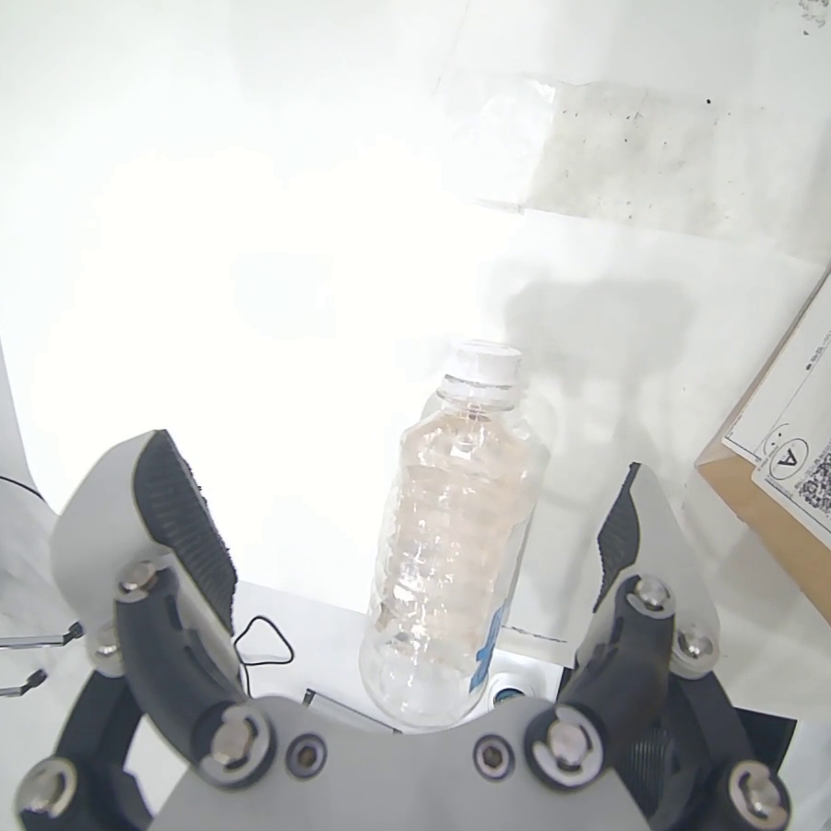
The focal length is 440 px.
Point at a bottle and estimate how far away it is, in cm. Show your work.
Pixel: (471, 463)
Opposite edges: (384, 515), (518, 551)
Size in pixels = sqrt((518 - 384)^2 + (551 - 515)^2) = 139 px
Physical size: about 6.0 cm
Depth = focal length * physical size / size in pixels = 440 * 6.0 / 139 = 19.0 cm
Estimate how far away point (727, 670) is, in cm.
22.9
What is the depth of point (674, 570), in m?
0.092
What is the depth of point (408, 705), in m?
0.206
